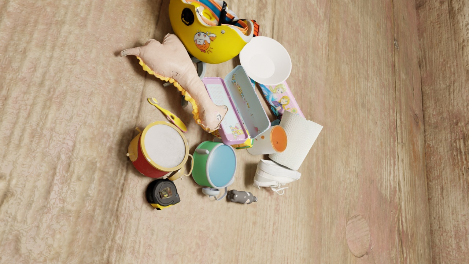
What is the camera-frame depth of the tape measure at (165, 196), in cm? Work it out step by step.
Edge pixels: (146, 198), (176, 187)
Real span across the line of sight ≈ 7.4 cm
Apparent span = √((176 - 146)² + (198 - 187)²) = 32 px
Focal length ≈ 340 px
Distance from the camera = focal length · real span / apparent span = 340 · 7.4 / 32 = 78.6 cm
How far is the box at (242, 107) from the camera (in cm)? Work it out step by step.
Edge pixels: (230, 71), (255, 138)
Real span across the line of sight ≈ 19.2 cm
Apparent span = √((255 - 230)² + (138 - 71)²) = 72 px
Distance from the camera = focal length · real span / apparent span = 340 · 19.2 / 72 = 90.7 cm
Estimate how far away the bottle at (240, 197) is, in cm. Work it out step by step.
Edge pixels: (227, 194), (257, 199)
Real span across the line of sight ≈ 9.0 cm
Apparent span = √((257 - 227)² + (199 - 194)²) = 30 px
Distance from the camera = focal length · real span / apparent span = 340 · 9.0 / 30 = 102.0 cm
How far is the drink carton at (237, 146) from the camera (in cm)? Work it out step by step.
Edge pixels: (211, 133), (252, 143)
Real span across the line of sight ≈ 12.2 cm
Apparent span = √((252 - 211)² + (143 - 133)²) = 42 px
Distance from the camera = focal length · real span / apparent span = 340 · 12.2 / 42 = 98.8 cm
